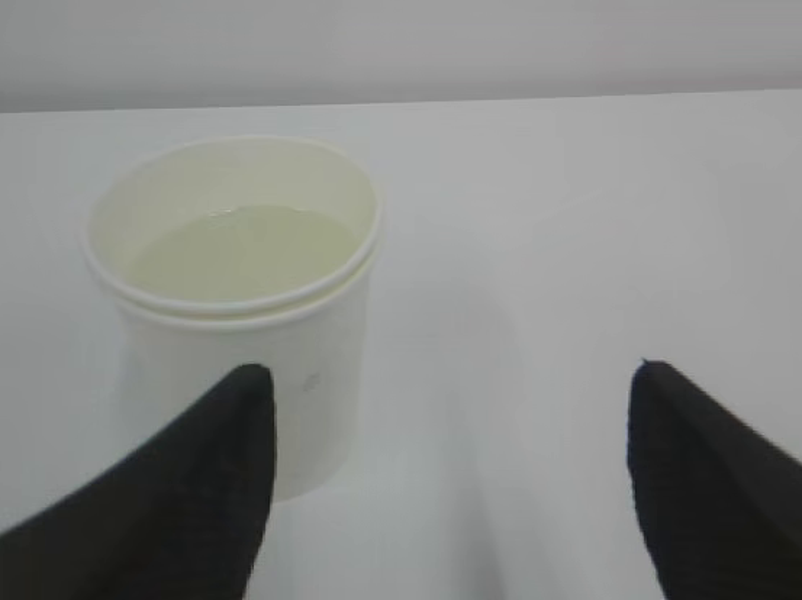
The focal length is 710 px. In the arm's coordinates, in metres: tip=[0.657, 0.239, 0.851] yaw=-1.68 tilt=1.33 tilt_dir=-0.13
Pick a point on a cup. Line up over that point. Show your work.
Cup: at (238, 325)
Where the gripper would land: below the picture
Error right in the picture ≈ -0.045 m
Error up in the picture ≈ 0.035 m
Picture right, in the arm's axes = (cos(yaw), sin(yaw)) = (cos(-1.68), sin(-1.68)) = (-0.109, -0.994)
Picture up, in the arm's axes = (-sin(yaw), cos(yaw)) = (0.994, -0.109)
Move = error right · picture right + error up · picture up = -0.045 · (-0.109, -0.994) + 0.035 · (0.994, -0.109) = (0.040, 0.041) m
Target = tip + move = (0.657, 0.239) + (0.040, 0.041) = (0.697, 0.280) m
Distance to move = √(0.040² + 0.041²) = 0.057 m
Lined up already (within 0.02 m)? 0.057 ≥ 0.02, so no
